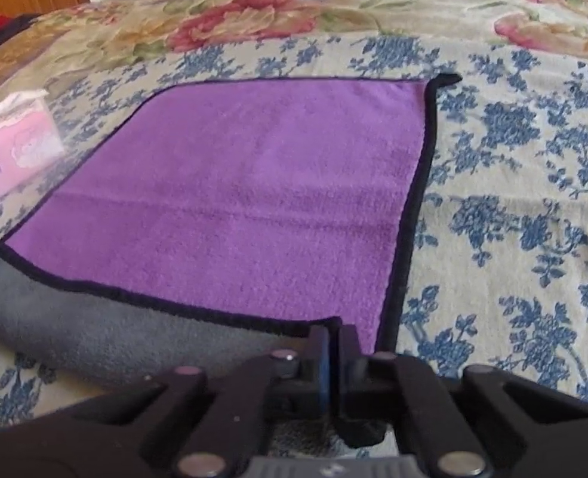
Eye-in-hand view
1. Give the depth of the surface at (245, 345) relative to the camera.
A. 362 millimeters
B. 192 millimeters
B. 192 millimeters
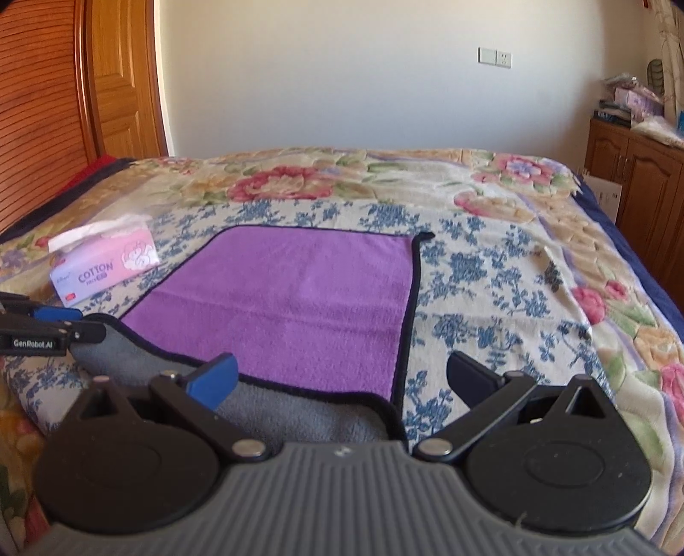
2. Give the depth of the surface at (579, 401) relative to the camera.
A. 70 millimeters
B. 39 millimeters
A. 70 millimeters
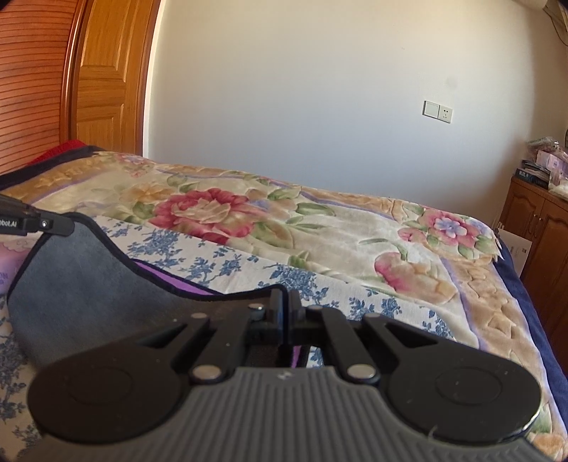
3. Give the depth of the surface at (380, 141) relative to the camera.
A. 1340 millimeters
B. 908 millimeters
A. 1340 millimeters
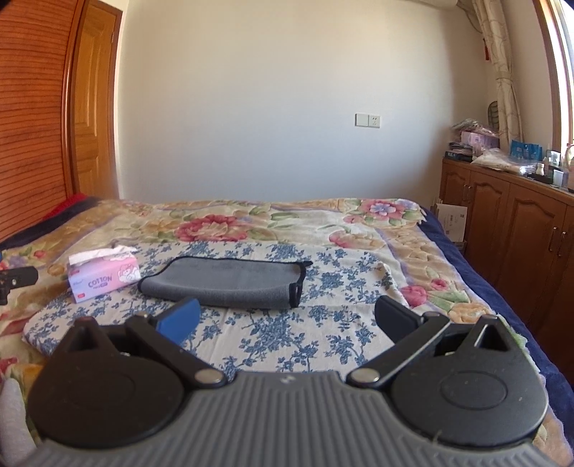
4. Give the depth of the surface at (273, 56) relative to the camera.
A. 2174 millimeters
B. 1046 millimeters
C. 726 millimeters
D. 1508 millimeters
D. 1508 millimeters
